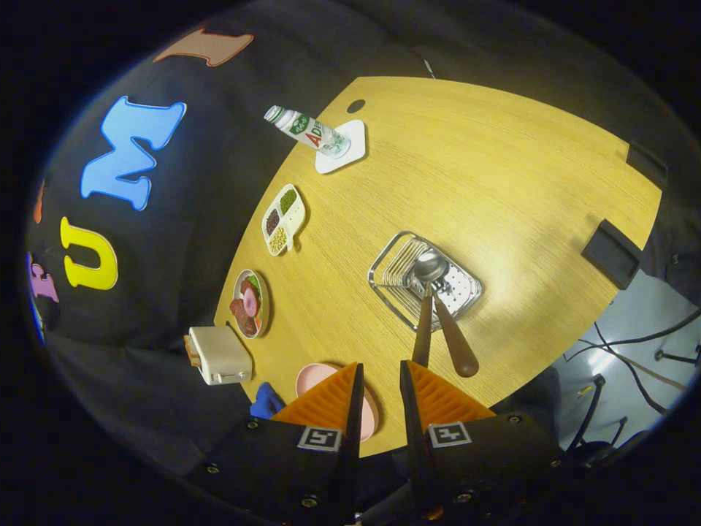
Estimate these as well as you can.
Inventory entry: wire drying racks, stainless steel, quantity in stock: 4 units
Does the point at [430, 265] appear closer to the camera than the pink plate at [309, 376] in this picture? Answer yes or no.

Yes.

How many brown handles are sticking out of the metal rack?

Two

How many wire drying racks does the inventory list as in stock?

4 units

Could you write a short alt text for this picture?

A robot gripper hovers at the edge of a wooden table set with kitchen items, with colourful letters on a dark backdrop.

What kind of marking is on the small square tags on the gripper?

A blocky black and white pattern

